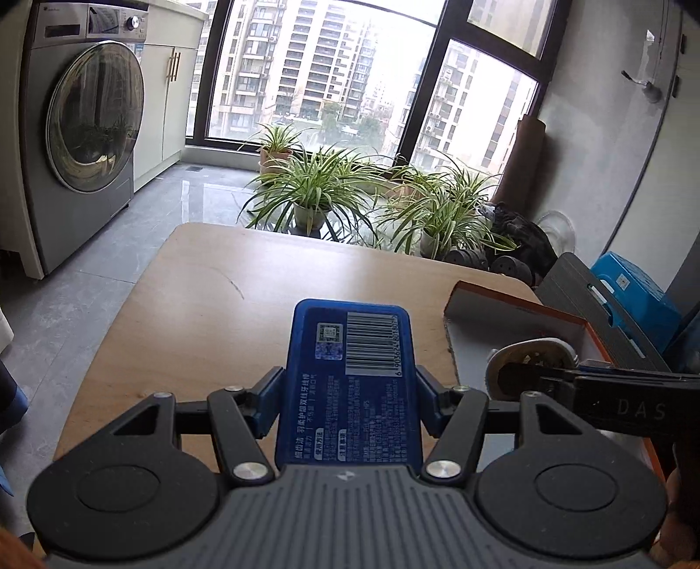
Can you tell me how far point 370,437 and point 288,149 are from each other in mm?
1621

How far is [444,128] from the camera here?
65.85 inches

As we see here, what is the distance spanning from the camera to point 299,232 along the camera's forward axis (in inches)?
47.84

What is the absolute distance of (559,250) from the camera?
1.359m

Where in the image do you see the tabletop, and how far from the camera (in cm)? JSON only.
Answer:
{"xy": [271, 280], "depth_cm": 36.1}

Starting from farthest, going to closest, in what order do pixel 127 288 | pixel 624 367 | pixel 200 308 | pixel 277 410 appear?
1. pixel 127 288
2. pixel 624 367
3. pixel 200 308
4. pixel 277 410

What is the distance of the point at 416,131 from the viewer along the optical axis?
167.7 cm

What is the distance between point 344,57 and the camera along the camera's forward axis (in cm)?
141.6

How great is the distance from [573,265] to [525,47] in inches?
61.74

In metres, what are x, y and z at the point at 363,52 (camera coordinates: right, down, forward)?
(0.082, -1.340, 1.403)

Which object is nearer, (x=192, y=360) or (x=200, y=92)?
(x=192, y=360)

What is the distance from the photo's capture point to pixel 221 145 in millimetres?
1660

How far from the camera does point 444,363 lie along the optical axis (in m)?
0.322

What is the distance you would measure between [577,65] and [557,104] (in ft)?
0.998

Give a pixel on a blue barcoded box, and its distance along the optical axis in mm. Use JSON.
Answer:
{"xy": [350, 385], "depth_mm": 131}

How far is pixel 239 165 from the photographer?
1680mm

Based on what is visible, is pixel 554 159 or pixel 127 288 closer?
pixel 127 288

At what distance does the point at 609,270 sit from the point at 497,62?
1489 mm

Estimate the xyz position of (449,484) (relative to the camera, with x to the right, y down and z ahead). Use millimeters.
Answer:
(21, 38, 57)
